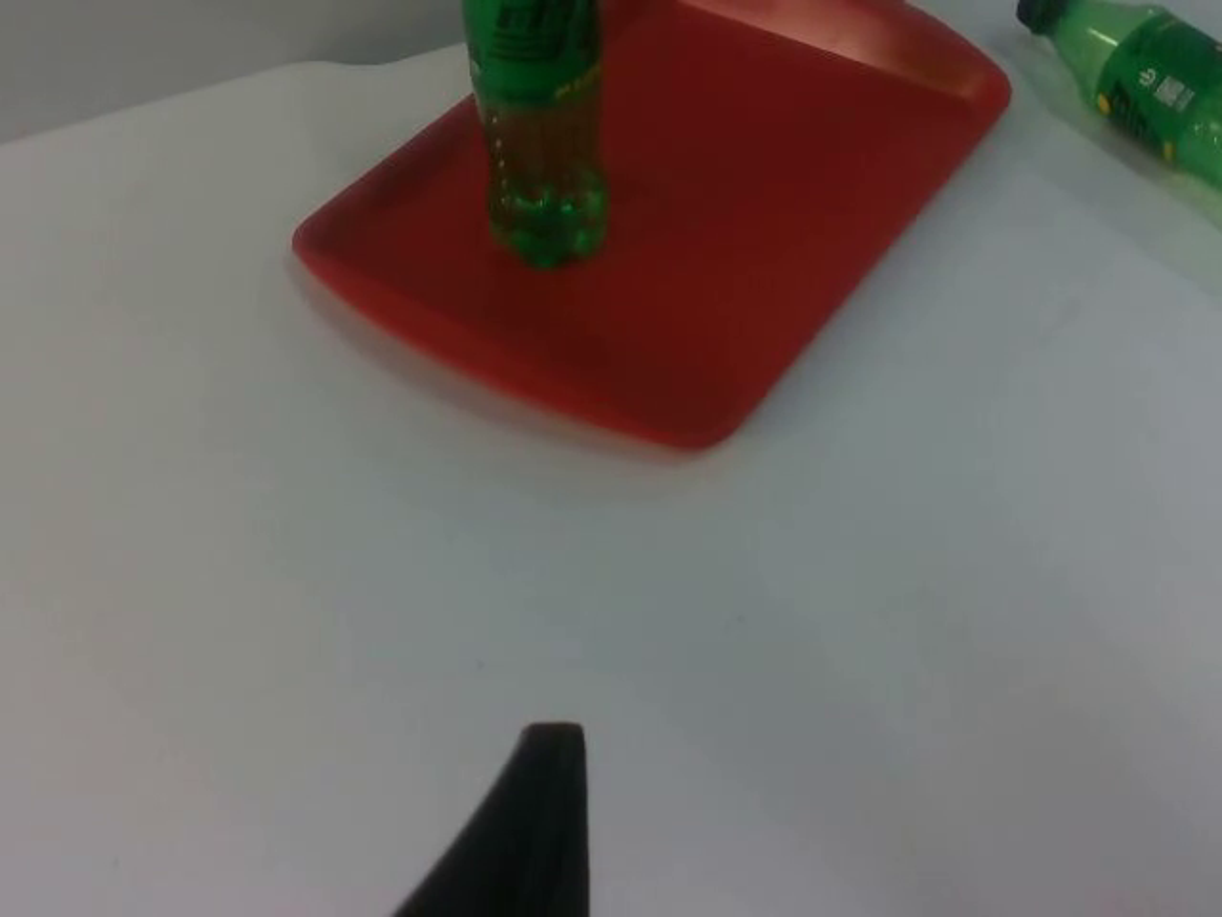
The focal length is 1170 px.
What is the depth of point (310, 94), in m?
0.702
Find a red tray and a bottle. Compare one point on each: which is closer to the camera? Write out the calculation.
Red tray: pixel (783, 132), depth ≈ 67.0 cm
Bottle: pixel (537, 48), depth ≈ 49.7 cm
Depths: 49.7 < 67.0
Closer to the camera: bottle
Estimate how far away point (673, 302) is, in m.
0.578
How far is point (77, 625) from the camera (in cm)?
46.4
